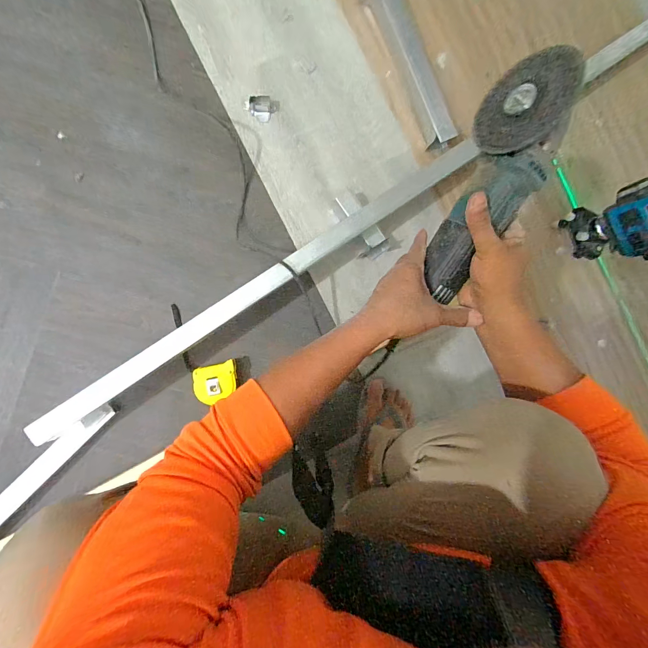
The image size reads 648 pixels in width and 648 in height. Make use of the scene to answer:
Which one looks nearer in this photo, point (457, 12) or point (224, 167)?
point (224, 167)

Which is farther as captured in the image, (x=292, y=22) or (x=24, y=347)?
(x=292, y=22)

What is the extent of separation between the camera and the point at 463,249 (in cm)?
38.4

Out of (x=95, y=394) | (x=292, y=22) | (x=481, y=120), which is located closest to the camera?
(x=481, y=120)

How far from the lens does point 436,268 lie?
40.2 cm

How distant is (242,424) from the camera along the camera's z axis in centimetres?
30.7

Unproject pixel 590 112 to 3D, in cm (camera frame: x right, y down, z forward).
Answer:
(62.3, -49.5, 81.4)

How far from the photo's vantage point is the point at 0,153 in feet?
1.983

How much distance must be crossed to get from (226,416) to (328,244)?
1.243ft

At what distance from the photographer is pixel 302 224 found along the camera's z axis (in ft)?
2.212

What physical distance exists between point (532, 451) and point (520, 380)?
13.7cm

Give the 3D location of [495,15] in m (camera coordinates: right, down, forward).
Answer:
(0.357, -0.646, 0.726)

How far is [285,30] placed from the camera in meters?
0.684

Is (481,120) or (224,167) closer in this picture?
(481,120)

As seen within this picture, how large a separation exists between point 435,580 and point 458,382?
0.460m

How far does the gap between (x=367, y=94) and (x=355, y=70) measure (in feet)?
0.186

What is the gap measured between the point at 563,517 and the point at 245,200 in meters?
0.654

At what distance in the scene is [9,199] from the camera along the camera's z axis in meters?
0.605

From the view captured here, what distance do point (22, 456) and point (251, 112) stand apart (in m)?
0.802

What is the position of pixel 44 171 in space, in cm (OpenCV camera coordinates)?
(-53.0, -28.8, 61.5)

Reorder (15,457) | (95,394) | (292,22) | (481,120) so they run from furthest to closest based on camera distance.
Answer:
(292,22), (15,457), (95,394), (481,120)

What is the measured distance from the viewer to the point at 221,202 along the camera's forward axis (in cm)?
64.6

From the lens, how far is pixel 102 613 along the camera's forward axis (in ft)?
0.599
